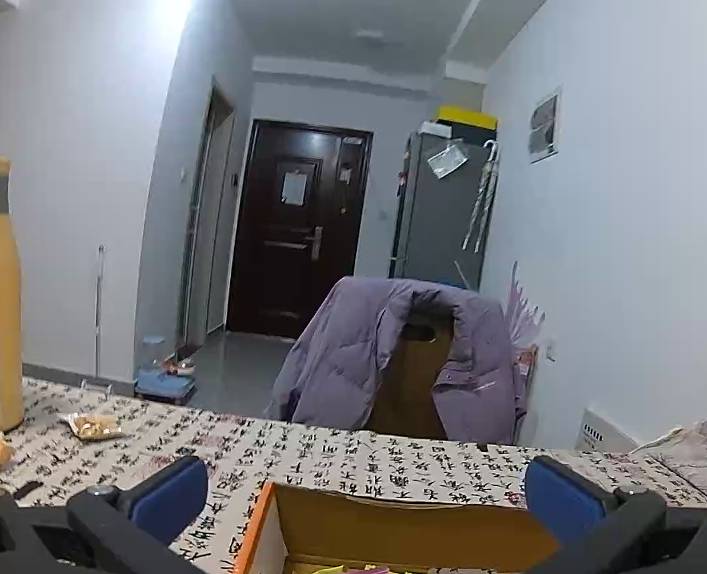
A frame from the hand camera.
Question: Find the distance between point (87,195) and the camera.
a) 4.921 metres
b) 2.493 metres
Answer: b

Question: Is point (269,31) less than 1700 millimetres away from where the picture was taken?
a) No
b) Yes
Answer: a

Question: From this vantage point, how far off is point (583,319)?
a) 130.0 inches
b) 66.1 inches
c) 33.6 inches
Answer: b

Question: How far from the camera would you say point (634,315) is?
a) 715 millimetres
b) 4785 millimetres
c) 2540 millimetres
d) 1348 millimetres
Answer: d

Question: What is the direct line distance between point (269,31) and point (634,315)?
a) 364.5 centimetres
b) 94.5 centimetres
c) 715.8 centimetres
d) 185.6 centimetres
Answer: a

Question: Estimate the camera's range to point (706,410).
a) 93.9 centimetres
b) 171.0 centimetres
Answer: a

